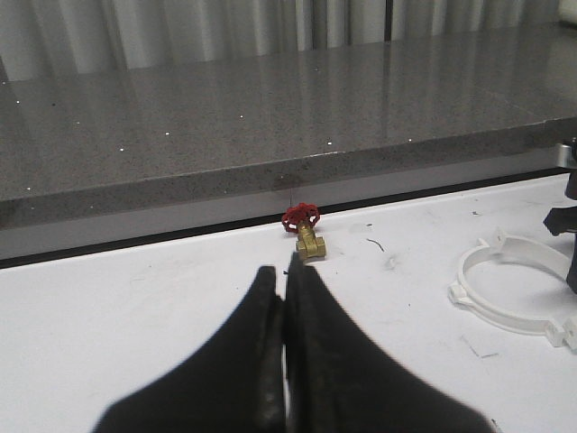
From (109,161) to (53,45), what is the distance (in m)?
0.625

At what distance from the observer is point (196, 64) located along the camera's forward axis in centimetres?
110.8

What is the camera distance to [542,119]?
64.4 centimetres

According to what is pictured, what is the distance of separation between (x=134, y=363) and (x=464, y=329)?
0.325 m

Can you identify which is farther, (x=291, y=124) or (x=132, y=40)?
(x=132, y=40)

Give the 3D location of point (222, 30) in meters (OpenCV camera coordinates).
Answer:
(-0.171, -0.424, 1.133)

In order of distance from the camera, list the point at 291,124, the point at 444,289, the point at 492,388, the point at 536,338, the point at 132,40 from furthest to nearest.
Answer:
the point at 132,40, the point at 291,124, the point at 444,289, the point at 536,338, the point at 492,388

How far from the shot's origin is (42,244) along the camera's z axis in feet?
1.917

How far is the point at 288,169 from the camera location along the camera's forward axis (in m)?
0.597

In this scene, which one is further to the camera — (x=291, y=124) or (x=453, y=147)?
(x=291, y=124)

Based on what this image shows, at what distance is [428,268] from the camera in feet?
1.719

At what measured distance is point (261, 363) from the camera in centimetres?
7.6

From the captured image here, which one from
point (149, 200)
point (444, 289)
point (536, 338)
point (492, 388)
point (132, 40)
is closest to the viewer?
point (492, 388)

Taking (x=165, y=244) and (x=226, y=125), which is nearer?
(x=165, y=244)

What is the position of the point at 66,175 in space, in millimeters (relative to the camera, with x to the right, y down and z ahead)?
(-296, -28, 591)

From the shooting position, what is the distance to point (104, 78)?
3.398ft

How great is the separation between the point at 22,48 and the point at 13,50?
20 mm

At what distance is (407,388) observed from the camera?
67mm

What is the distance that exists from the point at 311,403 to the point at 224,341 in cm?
2.2

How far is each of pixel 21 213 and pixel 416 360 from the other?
1.610 feet

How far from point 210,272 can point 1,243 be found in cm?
27.6

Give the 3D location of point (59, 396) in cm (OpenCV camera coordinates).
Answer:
(-20.9, 18.2, 40.5)

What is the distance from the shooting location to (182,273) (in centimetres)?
54.6
